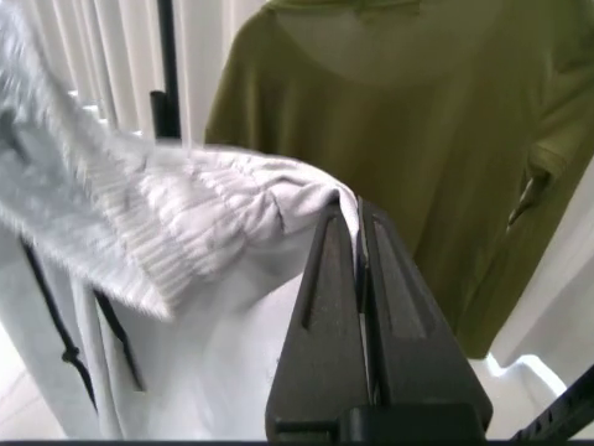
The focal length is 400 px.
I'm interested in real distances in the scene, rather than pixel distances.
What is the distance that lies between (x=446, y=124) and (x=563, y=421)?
15.84 inches

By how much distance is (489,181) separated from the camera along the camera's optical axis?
0.463m

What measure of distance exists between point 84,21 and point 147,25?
396mm

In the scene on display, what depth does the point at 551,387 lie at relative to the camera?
45.47 inches

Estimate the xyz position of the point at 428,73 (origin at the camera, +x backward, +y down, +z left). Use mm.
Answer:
(-379, -145, -128)

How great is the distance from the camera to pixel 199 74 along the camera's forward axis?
1483mm

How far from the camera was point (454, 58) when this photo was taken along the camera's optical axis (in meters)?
0.373

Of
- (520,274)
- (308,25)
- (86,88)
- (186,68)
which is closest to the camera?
(308,25)

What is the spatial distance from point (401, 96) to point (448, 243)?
22.0 centimetres

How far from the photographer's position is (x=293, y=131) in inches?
16.35

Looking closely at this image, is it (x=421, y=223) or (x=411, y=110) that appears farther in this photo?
(x=421, y=223)

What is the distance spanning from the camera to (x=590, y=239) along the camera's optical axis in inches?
35.29

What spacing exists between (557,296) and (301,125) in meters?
0.953

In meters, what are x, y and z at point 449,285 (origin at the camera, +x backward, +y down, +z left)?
(-0.559, 0.089, -0.219)

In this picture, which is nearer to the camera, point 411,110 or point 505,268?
point 411,110

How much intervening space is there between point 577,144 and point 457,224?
15.9cm

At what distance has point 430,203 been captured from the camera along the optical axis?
1.561ft

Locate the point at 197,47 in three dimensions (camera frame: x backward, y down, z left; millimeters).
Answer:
(-1422, -617, 347)

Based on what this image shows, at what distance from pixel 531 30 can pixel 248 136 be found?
0.962ft

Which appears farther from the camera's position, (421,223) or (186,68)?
(186,68)

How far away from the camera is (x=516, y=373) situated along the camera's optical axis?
1192 mm

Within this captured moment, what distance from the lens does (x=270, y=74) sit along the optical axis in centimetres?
37.3

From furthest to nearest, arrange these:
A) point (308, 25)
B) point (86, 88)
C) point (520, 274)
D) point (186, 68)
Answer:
point (86, 88) → point (186, 68) → point (520, 274) → point (308, 25)
